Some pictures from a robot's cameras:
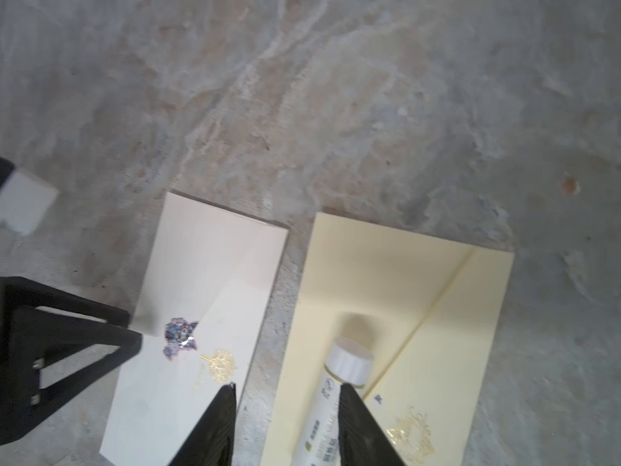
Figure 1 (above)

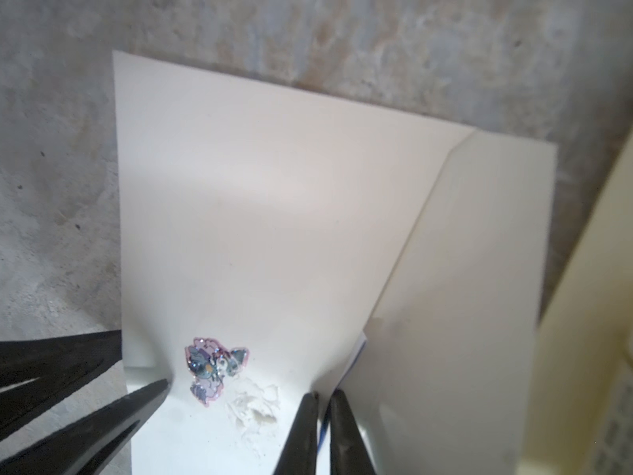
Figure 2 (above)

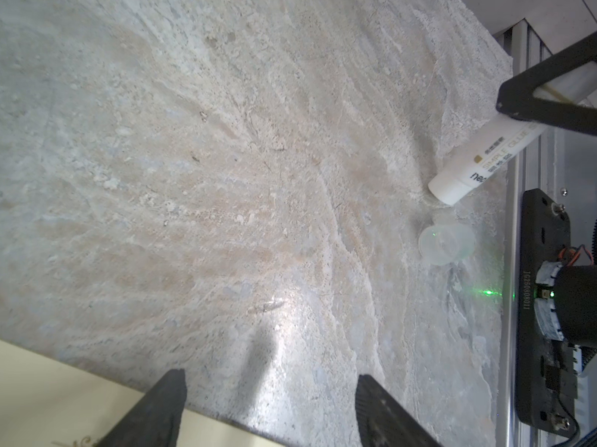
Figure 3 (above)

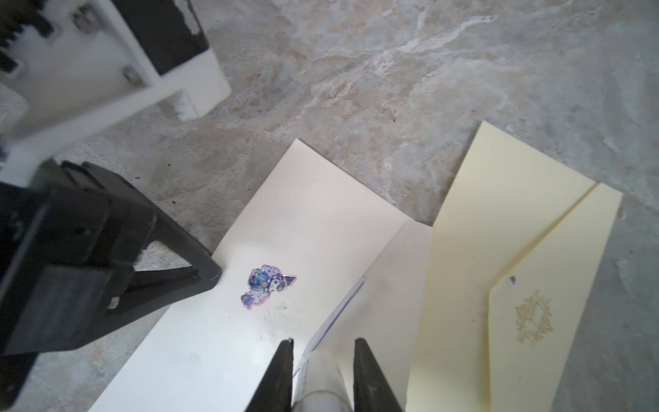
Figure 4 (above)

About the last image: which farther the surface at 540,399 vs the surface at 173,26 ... the surface at 540,399
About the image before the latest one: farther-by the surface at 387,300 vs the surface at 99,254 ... 7.7 cm
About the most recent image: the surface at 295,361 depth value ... 15.7 cm
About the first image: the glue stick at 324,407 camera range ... 14.2 cm
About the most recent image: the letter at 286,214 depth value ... 17.9 cm
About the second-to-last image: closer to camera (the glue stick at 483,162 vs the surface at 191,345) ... the surface at 191,345
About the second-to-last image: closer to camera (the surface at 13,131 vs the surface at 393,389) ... the surface at 13,131
